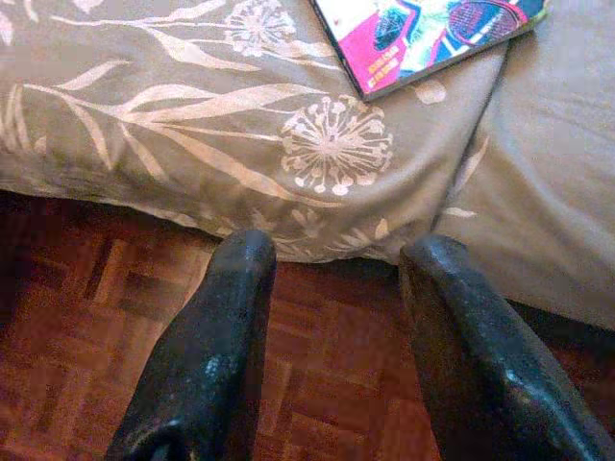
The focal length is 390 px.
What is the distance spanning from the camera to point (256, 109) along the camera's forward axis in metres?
0.293

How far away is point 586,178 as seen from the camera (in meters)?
0.256

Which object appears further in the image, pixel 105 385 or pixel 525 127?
pixel 105 385

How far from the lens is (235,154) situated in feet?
0.981

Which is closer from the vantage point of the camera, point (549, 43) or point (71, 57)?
point (549, 43)

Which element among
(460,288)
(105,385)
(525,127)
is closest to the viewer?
(460,288)

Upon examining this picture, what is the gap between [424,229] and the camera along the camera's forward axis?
29.0 centimetres

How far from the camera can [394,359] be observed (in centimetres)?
64.4

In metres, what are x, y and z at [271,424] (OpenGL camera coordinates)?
(-0.059, -0.331, -0.660)

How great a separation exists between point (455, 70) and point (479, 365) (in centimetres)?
26.2

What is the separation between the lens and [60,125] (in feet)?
1.065

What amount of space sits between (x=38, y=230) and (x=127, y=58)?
0.647 meters

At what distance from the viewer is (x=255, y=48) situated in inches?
11.68

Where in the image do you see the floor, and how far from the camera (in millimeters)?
[86,317], 737 millimeters

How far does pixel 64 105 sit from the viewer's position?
0.319 meters

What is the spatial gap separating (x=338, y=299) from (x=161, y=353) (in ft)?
2.034

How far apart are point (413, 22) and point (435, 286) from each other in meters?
0.259

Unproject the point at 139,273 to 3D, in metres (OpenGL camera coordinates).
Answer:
(-0.314, -0.080, -0.730)
